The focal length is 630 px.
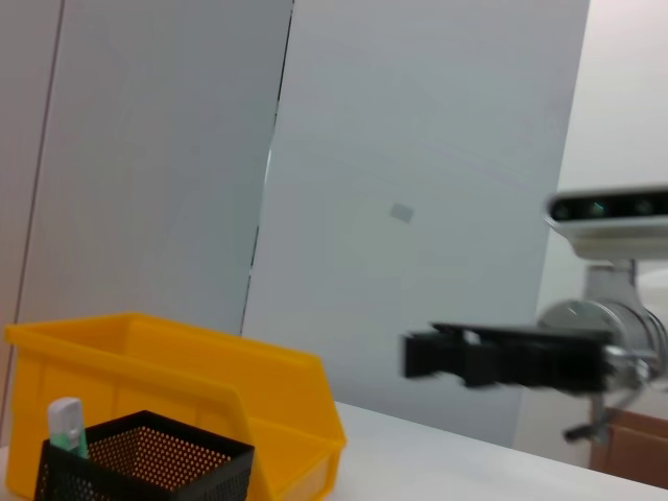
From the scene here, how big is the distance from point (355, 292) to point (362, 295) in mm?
11

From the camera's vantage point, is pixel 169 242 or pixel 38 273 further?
pixel 169 242

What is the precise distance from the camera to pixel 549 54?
33.86 inches

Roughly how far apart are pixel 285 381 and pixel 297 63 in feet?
1.771

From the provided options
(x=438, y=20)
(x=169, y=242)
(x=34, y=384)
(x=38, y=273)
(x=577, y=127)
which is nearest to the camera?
(x=34, y=384)

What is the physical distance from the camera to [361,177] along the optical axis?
89.3 cm

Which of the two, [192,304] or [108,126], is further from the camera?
[192,304]

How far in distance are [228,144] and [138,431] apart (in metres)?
0.505

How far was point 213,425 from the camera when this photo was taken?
1.281 feet

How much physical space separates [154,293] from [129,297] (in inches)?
1.71

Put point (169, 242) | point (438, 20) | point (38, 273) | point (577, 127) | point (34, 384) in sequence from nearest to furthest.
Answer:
point (34, 384) < point (38, 273) < point (169, 242) < point (438, 20) < point (577, 127)

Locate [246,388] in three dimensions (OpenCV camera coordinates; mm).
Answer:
(-66, 111, 521)

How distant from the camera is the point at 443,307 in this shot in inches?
34.70

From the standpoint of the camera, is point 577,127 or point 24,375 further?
point 577,127

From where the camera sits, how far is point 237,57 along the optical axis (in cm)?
78.4

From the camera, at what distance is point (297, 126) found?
90.3 centimetres

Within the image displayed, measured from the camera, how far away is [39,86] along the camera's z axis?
1.672 feet

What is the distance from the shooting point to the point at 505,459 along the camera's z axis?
718 millimetres

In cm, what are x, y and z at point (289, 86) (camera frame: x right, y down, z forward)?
(-5.3, -23.8, 90.3)

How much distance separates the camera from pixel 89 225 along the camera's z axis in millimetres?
585

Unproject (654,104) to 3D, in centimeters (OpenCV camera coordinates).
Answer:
(131.2, -59.6, 257.1)

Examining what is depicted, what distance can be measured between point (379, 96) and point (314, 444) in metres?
0.542

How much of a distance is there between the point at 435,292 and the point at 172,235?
374 mm
